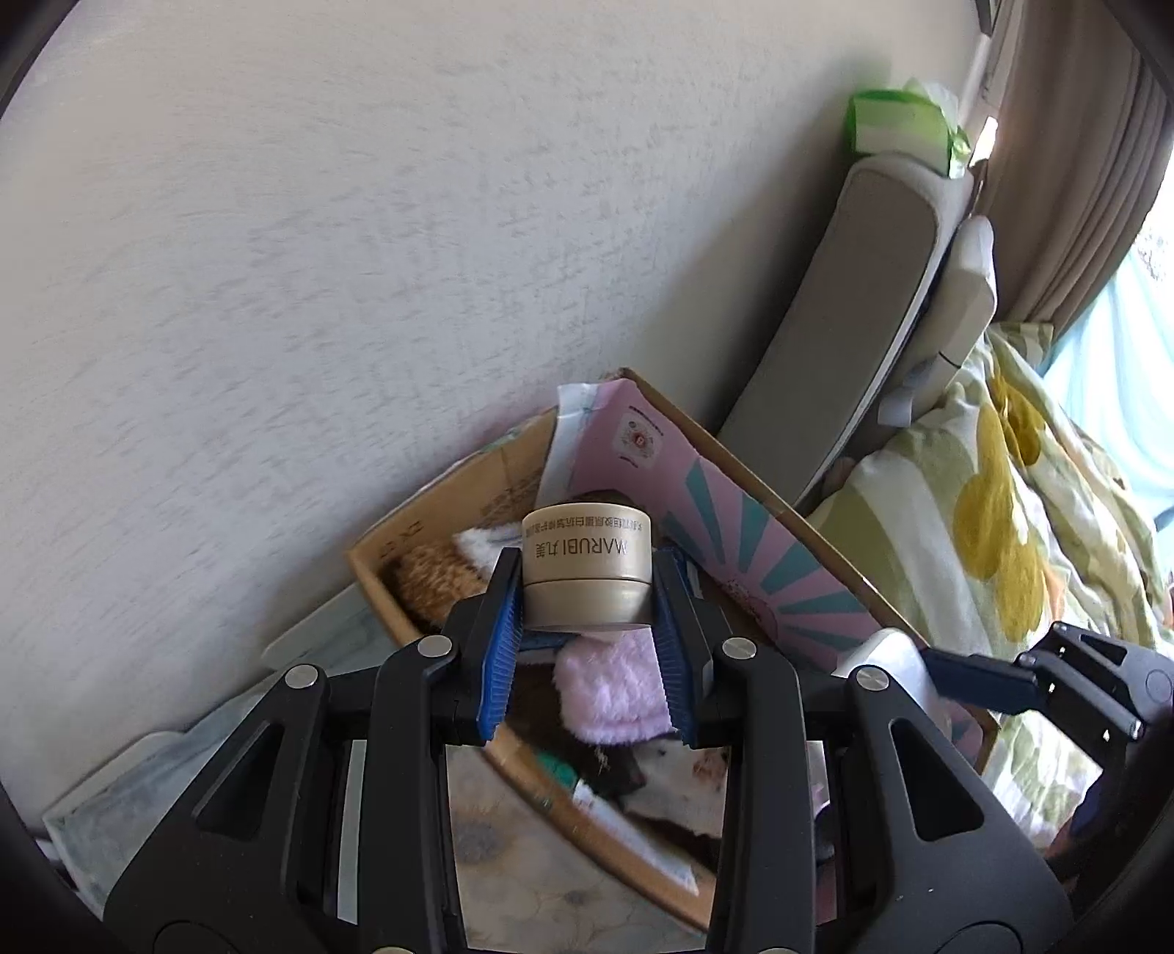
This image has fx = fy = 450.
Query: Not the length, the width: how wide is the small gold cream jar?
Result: 3.1 cm
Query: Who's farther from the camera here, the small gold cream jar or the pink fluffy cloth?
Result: the pink fluffy cloth
